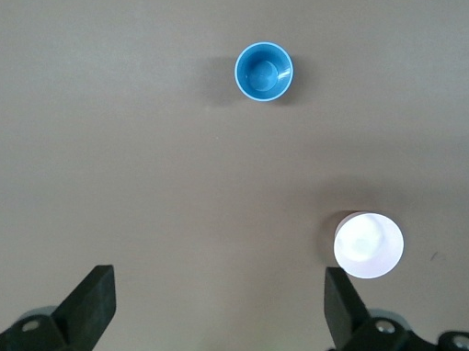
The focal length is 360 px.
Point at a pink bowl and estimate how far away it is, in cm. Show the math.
Location: (369, 244)
Opposite edges: (334, 240), (403, 250)
Size in the image = sqrt((403 - 334)**2 + (250 - 240)**2) = 70 px
Real size ~ 11.8 cm
Distance from the camera = focal length * real size / size in the image = 360 * 11.8 / 70 = 60.7 cm
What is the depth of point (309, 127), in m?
0.618
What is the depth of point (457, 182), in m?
0.623
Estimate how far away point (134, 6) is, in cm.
59.6
